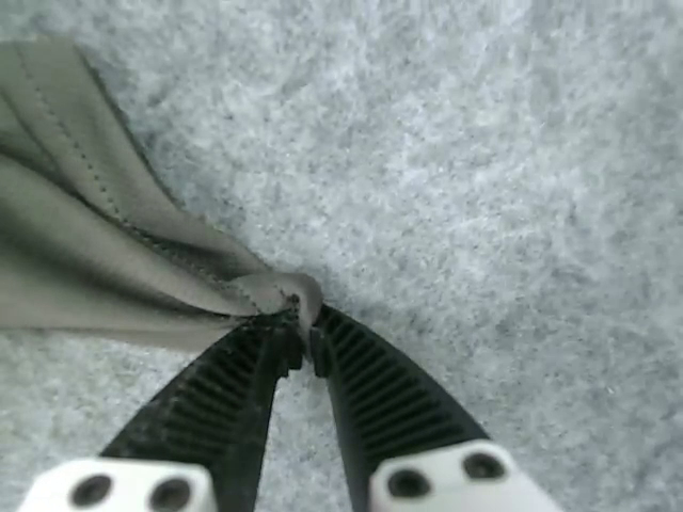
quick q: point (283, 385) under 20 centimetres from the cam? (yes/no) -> Yes.
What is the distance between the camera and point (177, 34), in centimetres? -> 9.8 centimetres.
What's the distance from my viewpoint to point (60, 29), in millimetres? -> 99 millimetres.
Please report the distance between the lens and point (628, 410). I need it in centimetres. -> 13.0 centimetres.
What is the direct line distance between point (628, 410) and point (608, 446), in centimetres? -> 1.3 centimetres.
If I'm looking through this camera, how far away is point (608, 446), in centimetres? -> 13.4 centimetres.
